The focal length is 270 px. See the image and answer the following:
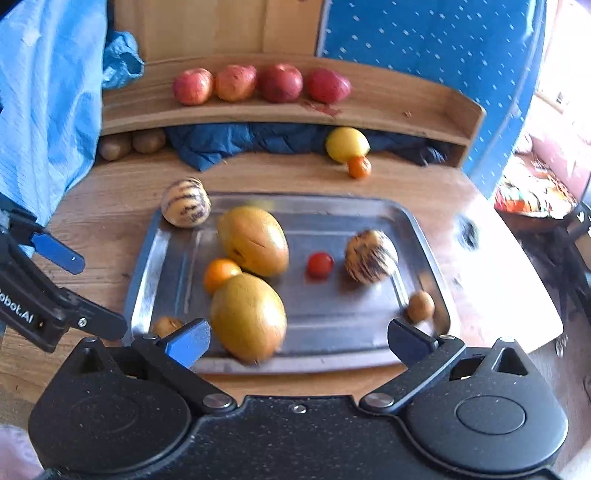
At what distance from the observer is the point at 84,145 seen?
0.301 m

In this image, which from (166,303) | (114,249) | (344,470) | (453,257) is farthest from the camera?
(453,257)

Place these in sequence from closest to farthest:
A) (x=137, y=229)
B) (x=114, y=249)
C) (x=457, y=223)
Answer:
(x=114, y=249), (x=137, y=229), (x=457, y=223)

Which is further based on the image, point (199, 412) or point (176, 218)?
point (176, 218)

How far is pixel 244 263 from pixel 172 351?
147 millimetres

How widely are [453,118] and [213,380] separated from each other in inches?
22.92

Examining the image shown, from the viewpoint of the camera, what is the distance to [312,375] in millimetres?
203

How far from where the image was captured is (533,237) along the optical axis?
1.424 m

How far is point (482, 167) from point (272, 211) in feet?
1.782

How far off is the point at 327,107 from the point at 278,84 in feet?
0.285

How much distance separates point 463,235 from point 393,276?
150 mm

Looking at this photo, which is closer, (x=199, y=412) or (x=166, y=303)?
(x=199, y=412)

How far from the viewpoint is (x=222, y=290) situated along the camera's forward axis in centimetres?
19.3

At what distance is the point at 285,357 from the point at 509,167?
1.867m

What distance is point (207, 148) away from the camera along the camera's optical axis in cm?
35.4

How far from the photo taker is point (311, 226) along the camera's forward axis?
30.8 centimetres

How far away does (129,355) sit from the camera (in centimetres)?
7.5

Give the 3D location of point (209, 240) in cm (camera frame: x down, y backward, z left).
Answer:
(-1.4, -27.7, 9.2)

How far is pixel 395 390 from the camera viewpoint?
0.199 ft

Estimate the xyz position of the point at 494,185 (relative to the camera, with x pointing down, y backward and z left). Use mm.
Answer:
(-173, -544, -485)

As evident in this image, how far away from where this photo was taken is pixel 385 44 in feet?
1.177

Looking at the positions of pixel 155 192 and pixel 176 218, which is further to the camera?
pixel 155 192

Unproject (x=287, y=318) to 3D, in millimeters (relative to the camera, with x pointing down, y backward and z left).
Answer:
(55, -233, 9)
